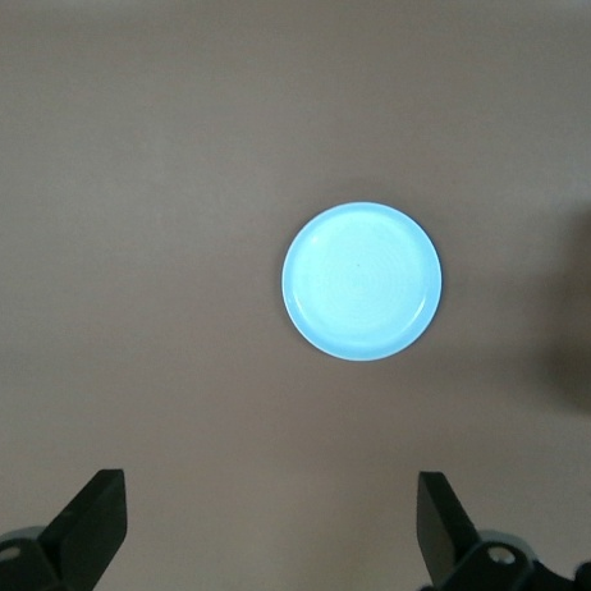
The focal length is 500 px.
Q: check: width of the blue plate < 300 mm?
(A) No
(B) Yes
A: (B) Yes
